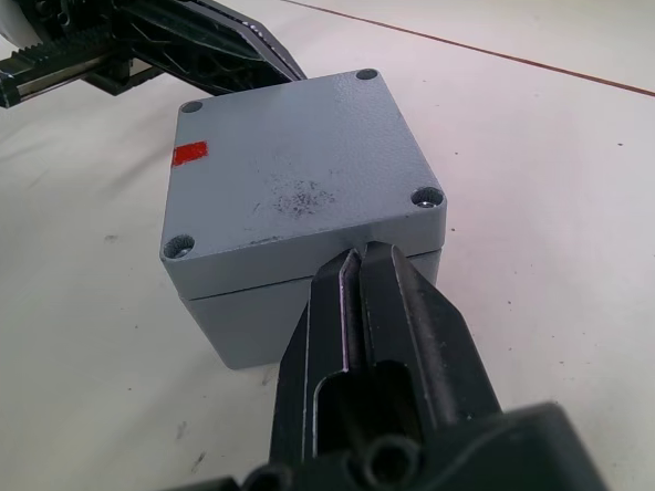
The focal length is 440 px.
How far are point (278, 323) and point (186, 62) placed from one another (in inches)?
4.12

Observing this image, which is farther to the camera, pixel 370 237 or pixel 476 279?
pixel 476 279

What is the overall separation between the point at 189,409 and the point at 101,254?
0.087m

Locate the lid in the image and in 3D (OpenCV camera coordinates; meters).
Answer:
(300, 155), at (-0.007, -0.024, 0.117)

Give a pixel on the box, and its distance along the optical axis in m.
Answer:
(245,321), 0.120 m

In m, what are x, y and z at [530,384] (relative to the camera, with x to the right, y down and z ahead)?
(0.061, 0.042, 0.129)

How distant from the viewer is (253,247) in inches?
3.87

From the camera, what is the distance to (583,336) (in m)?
0.142

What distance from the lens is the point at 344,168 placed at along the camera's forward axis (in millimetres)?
112

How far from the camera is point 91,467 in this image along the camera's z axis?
130 millimetres

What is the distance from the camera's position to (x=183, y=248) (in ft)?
0.341

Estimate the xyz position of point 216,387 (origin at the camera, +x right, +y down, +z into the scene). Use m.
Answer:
(-0.036, 0.046, 0.141)

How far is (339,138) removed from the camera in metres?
0.120

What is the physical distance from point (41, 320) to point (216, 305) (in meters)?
0.096

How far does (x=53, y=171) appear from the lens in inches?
8.83

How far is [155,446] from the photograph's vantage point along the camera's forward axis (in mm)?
132

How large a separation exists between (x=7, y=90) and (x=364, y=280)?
12.7 centimetres

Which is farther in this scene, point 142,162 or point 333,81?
point 142,162

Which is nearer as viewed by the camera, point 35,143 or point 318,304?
point 318,304
